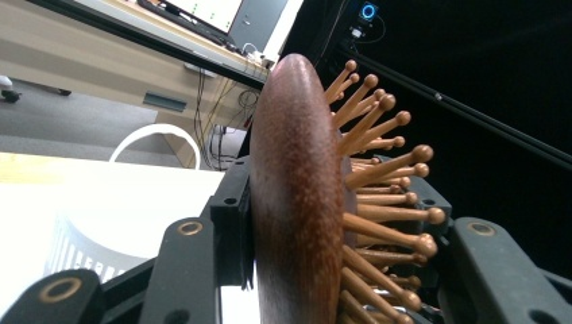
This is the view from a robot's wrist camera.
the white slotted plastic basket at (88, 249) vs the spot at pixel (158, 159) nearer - the white slotted plastic basket at (88, 249)
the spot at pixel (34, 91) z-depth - 1.6 meters
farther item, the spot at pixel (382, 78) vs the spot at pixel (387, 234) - the spot at pixel (382, 78)
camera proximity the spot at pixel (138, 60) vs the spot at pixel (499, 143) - the spot at pixel (499, 143)
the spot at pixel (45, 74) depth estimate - 1.1 meters
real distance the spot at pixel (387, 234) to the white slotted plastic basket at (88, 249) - 0.2 meters
